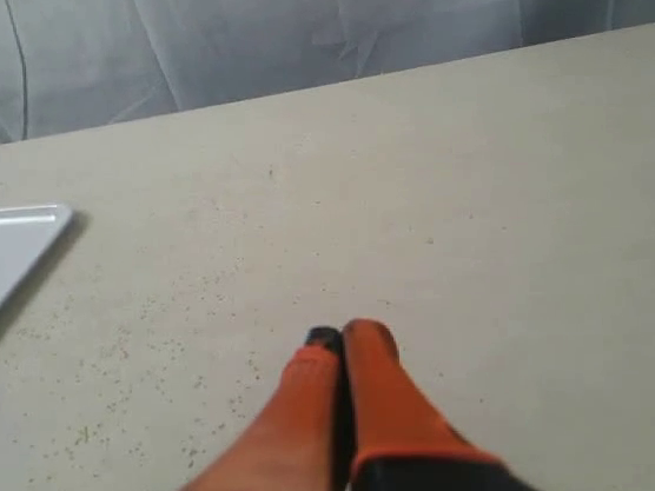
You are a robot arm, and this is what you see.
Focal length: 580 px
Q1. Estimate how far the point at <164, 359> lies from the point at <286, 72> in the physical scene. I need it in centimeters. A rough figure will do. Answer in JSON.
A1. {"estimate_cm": 51}

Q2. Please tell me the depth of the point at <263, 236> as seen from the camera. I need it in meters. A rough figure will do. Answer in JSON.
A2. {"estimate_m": 0.46}

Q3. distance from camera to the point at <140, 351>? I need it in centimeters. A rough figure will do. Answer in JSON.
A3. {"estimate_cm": 38}

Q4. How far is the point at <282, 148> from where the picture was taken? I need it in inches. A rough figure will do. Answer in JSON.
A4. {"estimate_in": 22}

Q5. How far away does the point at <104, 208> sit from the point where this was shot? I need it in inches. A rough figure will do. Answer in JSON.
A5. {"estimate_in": 21}

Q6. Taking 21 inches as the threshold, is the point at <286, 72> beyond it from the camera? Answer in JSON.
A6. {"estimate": true}

